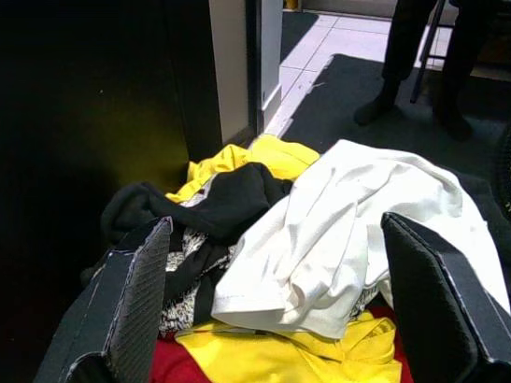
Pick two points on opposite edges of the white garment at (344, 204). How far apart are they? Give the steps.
Actual span ≈ 13.3 cm
Endpoints: (335, 145), (360, 306)
Span in pixels = √((360 − 335)² + (306 − 145)²) = 163 px
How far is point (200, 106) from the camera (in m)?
0.489
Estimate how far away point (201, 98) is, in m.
0.488
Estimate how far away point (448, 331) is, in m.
0.074
